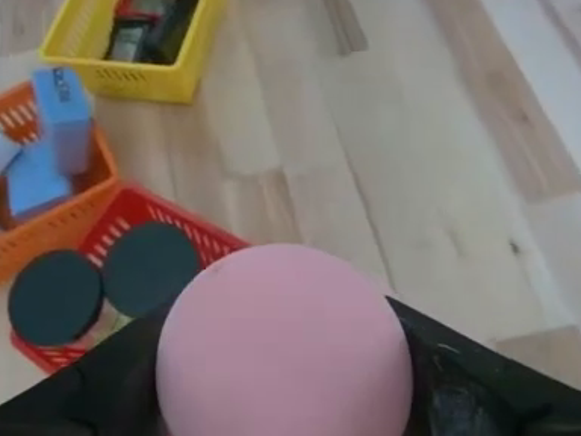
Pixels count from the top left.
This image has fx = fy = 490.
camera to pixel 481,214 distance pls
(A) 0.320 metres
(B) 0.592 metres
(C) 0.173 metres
(A)
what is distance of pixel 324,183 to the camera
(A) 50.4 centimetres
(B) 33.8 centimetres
(B)
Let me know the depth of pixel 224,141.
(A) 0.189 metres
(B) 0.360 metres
(B)
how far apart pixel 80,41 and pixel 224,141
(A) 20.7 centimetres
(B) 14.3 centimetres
(B)
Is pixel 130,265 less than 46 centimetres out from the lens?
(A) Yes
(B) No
(A)
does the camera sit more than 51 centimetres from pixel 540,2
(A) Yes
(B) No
(B)
